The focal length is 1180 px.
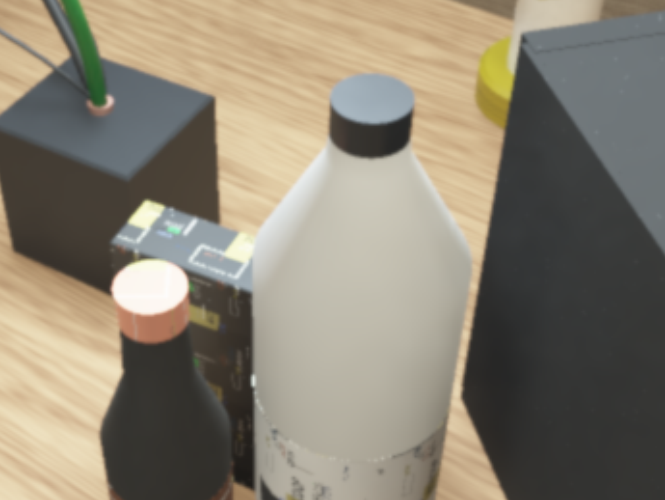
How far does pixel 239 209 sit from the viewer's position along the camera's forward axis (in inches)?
33.60

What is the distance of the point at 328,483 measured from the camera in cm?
51.9

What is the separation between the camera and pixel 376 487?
1.709 feet

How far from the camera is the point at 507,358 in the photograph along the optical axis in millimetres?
643

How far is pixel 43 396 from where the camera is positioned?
2.362 ft

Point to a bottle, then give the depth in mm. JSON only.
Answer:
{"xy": [353, 371], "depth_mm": 466}

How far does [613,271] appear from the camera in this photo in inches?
19.92

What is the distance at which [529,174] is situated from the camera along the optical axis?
0.577 metres

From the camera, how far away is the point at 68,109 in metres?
0.745
